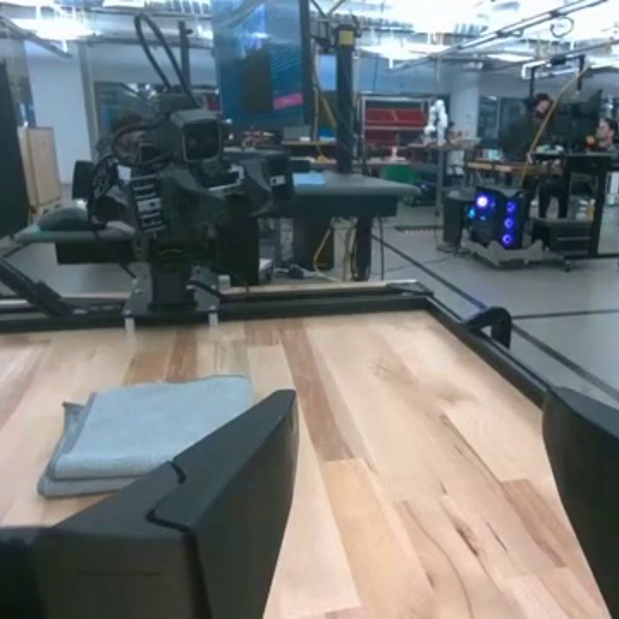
<question>Does the grey cloth @ (138, 422) lie on the left-hand or right-hand side of the gripper? Format: JSON</question>
<answer>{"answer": "left"}</answer>
<question>Tool tip moves 0.5 meters along its heading. Still short of the grey cloth @ (138, 422) afterwards? Format: JSON</question>
<answer>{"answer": false}</answer>
